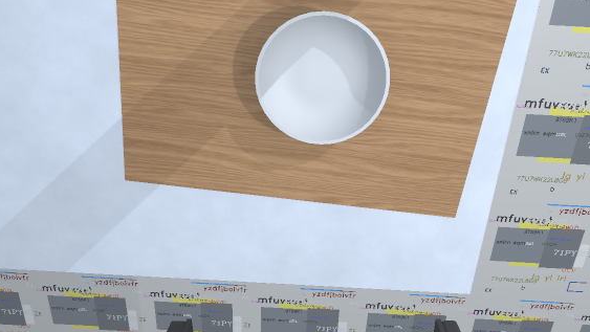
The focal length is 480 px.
### Camera-to-bowl at pixel (322, 78) range?
A) 0.83 meters
B) 1.65 meters
C) 0.21 meters
D) 0.42 meters
D)

### How do point (387, 84) and point (555, 247) compare, which is closer to the camera?
A) point (555, 247)
B) point (387, 84)
B)

### Find the depth of point (277, 225).
A) 0.25 meters
B) 0.49 meters
B)

### Could you estimate how far point (72, 319) is from the camera?
A) 2.98 meters
B) 1.49 meters
B)

### Is the camera more than 1 meter away from point (452, 126)?
A) No
B) Yes
A)

